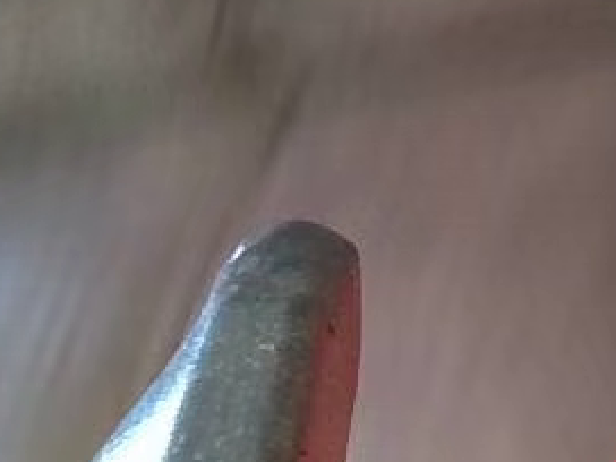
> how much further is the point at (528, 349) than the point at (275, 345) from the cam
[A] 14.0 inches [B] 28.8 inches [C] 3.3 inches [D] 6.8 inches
A
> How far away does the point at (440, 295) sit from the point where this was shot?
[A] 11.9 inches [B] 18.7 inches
B
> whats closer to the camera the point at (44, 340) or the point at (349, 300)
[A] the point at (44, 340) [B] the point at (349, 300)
B
